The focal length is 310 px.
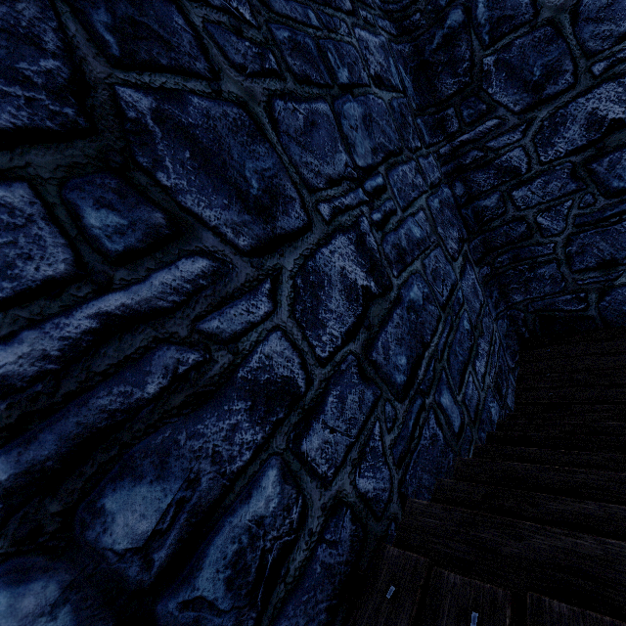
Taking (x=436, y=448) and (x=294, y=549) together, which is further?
(x=436, y=448)

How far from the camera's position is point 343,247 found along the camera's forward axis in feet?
6.50

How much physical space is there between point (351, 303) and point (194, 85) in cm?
133

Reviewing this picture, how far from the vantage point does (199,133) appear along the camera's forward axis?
1.34 metres

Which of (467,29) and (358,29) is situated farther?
(467,29)

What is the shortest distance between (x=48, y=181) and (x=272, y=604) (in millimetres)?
1609

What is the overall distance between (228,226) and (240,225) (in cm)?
7

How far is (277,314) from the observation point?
1.46 metres

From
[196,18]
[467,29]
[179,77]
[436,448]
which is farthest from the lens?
[467,29]

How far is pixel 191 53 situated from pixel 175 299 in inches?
45.2

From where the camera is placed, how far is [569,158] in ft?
12.0

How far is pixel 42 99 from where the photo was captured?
95 centimetres

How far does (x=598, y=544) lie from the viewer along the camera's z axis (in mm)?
1186

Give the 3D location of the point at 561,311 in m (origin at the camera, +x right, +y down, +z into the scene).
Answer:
(3.54, -0.02, 4.45)

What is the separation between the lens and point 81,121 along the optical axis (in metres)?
1.01

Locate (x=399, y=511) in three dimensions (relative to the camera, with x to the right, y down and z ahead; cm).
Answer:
(51, 117, 185)

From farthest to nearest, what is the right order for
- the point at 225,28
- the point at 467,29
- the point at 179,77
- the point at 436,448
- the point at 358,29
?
1. the point at 467,29
2. the point at 358,29
3. the point at 436,448
4. the point at 225,28
5. the point at 179,77

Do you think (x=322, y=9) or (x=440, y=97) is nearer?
(x=322, y=9)

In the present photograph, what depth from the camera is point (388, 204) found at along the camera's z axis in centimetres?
260

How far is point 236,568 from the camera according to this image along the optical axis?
3.56 feet

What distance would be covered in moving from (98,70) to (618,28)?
462 centimetres

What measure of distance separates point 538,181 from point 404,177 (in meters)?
2.18

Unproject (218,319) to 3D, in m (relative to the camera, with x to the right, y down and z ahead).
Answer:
(-0.37, 0.03, 1.23)
